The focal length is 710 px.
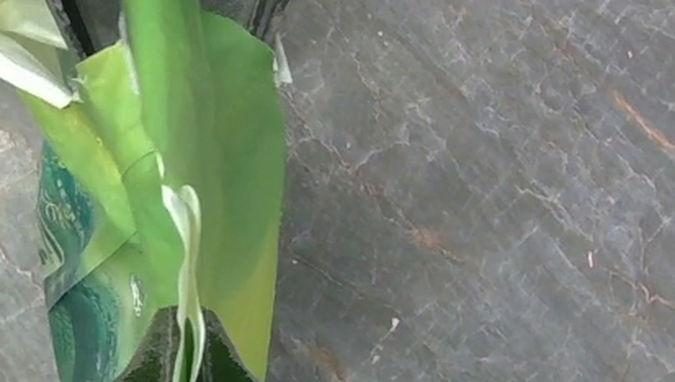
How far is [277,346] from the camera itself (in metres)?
0.41

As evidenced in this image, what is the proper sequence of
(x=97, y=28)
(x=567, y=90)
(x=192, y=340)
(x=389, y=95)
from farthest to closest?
(x=567, y=90) → (x=389, y=95) → (x=97, y=28) → (x=192, y=340)

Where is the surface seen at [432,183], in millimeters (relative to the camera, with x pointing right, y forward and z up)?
(56, 463, 4)

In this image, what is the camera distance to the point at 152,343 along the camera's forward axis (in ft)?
0.38

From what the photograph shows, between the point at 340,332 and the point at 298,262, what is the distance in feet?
0.16

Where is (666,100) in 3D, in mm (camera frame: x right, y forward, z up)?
(215, 528, 59)

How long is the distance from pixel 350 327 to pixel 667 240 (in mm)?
222

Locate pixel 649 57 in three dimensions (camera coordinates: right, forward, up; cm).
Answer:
(20.5, 53.2, 8.8)

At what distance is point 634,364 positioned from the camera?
1.566 ft

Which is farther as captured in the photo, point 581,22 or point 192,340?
point 581,22

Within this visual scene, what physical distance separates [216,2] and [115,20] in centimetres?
2.7

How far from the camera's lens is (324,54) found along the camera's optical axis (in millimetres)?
461

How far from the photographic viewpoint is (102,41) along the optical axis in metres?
0.18

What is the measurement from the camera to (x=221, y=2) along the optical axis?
0.18m

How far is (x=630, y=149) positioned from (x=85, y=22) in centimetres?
41.6

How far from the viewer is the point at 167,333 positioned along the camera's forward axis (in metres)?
0.12

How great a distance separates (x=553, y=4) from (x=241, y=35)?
0.39 m

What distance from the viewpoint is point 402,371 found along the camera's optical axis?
1.412ft

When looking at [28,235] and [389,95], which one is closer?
[28,235]

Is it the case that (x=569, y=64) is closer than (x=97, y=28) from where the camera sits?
No

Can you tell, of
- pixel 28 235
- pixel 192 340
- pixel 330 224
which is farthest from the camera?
pixel 330 224

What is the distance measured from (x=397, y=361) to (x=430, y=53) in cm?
20.0

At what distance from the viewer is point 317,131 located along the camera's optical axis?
44.8 cm
